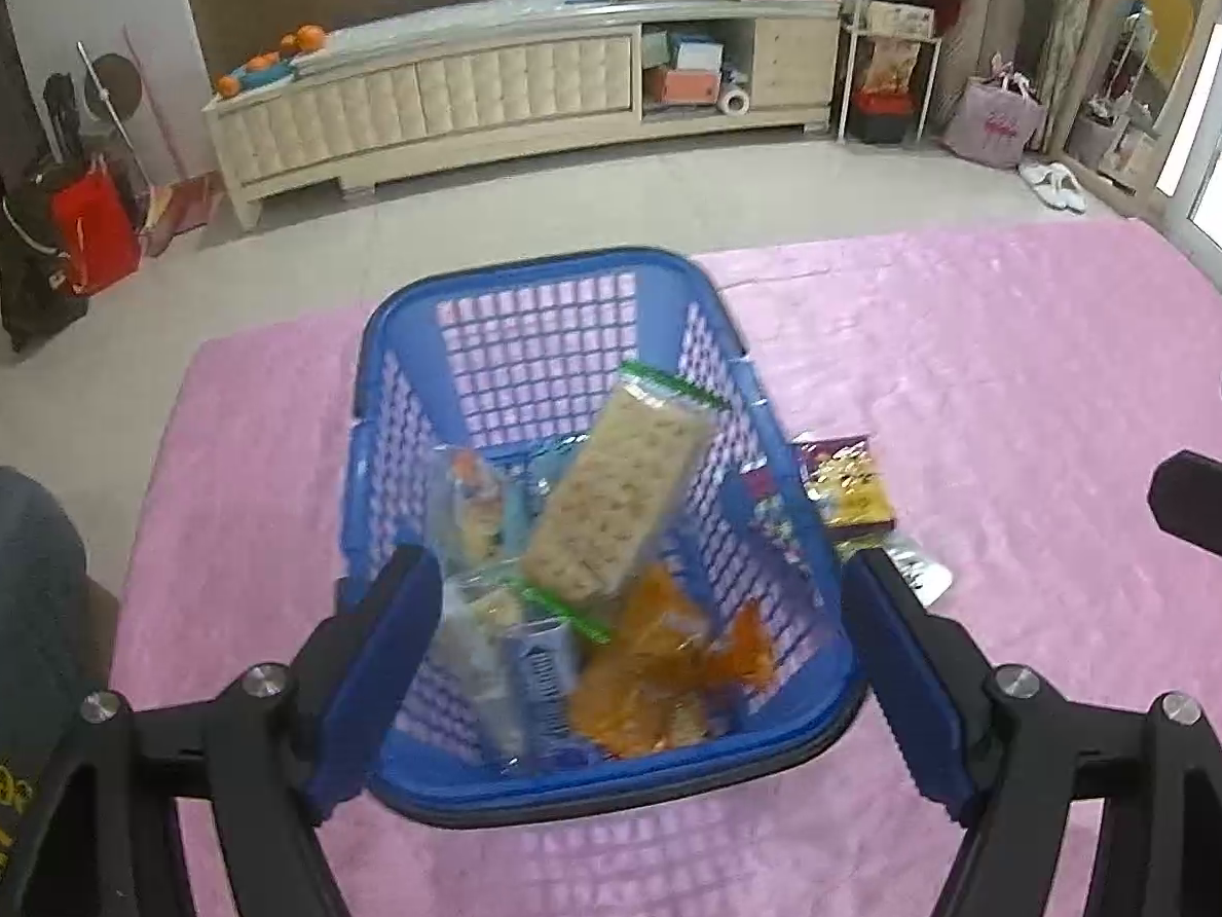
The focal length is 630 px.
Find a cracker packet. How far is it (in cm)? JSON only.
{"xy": [616, 493], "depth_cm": 28.5}
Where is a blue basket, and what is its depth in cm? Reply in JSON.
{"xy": [523, 288], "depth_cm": 32.3}
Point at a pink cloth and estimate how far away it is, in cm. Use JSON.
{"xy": [1038, 361], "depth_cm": 44.2}
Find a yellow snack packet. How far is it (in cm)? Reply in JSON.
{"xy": [849, 488], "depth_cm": 34.4}
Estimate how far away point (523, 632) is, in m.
0.245
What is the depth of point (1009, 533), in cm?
33.5
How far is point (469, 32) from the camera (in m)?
1.253
